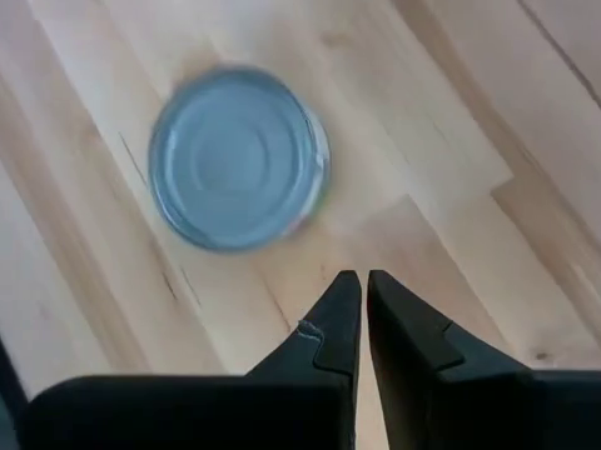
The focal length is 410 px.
how far behind the spot at (317, 254), depth-wise, is the spot at (123, 141)?
=> 4.2 cm.
Give me the direct distance from the spot at (257, 349) to the spot at (513, 324).
=> 12.8 cm.
Which is the more distant of the spot at (513, 324) and the spot at (105, 328)?
=> The spot at (105, 328).
